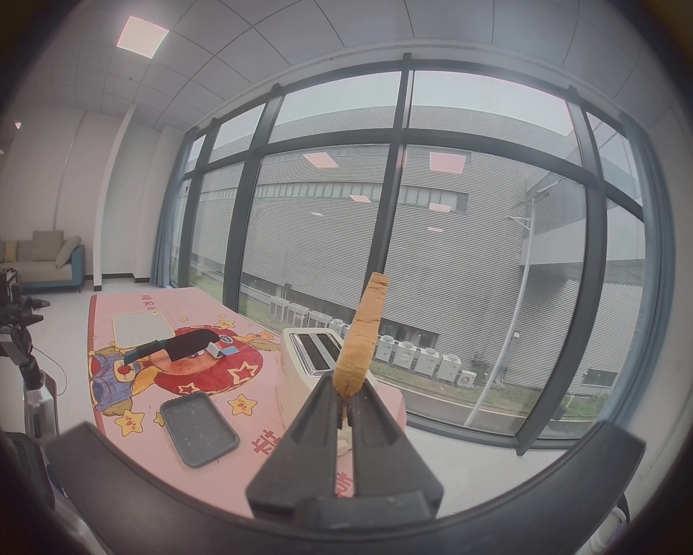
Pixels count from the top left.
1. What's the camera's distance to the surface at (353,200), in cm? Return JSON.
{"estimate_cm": 131.4}
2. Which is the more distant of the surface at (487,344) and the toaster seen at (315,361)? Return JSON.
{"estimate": "surface at (487,344)"}
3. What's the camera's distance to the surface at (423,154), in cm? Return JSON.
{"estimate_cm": 107.3}
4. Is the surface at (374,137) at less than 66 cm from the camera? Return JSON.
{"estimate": false}
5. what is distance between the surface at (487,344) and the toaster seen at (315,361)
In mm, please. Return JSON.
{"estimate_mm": 1177}
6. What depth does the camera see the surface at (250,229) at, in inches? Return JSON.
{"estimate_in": 70.8}
